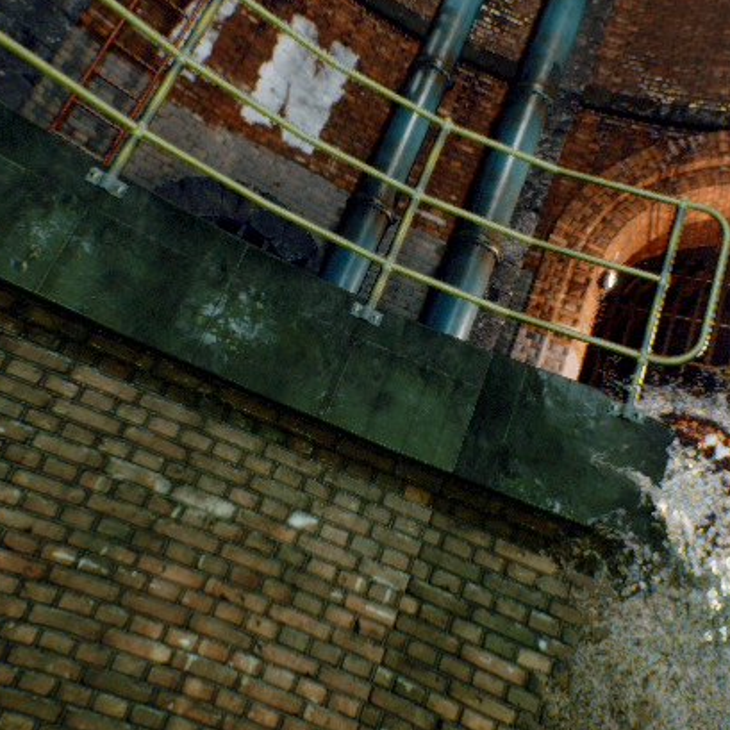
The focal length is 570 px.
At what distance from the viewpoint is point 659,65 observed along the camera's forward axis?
7.31 metres

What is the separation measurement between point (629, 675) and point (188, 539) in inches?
90.7

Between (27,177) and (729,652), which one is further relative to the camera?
(729,652)

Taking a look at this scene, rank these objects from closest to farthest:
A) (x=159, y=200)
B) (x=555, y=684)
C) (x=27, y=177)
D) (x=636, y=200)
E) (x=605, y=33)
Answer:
(x=27, y=177) → (x=159, y=200) → (x=555, y=684) → (x=636, y=200) → (x=605, y=33)

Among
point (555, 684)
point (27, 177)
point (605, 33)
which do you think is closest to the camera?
point (27, 177)

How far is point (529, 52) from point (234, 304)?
20.4ft

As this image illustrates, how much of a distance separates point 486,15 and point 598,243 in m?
3.65

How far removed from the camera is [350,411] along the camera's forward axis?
2998 millimetres

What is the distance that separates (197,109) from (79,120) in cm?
123

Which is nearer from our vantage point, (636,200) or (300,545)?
(300,545)

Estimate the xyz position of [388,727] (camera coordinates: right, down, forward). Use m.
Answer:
(0.12, 1.81, 3.05)

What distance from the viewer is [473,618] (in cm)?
312

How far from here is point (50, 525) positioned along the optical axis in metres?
2.90

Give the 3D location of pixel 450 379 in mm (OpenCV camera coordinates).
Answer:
(464, 63, 3076)

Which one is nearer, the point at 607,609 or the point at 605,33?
the point at 607,609

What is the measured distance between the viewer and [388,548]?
3223mm

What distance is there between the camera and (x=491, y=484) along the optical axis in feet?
9.66

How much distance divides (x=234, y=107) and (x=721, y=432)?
1729 centimetres

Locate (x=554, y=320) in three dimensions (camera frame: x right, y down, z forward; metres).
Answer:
(2.25, -0.55, 6.69)

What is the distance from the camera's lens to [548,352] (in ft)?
21.7

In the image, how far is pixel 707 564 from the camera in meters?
2.84

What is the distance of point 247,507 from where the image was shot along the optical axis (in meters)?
3.18

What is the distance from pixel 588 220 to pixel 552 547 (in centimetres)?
484
